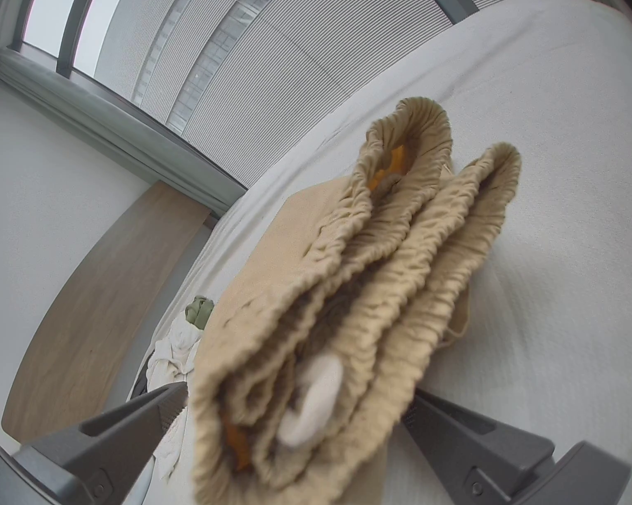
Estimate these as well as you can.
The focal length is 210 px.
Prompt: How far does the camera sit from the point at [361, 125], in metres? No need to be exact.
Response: 0.36 m

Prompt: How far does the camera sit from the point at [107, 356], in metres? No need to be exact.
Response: 0.53 m

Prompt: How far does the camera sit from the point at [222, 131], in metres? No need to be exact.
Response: 0.97 m

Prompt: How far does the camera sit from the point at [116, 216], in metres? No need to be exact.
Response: 0.84 m

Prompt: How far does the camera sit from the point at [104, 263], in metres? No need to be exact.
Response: 0.68 m

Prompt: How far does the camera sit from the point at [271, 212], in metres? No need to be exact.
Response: 0.42 m

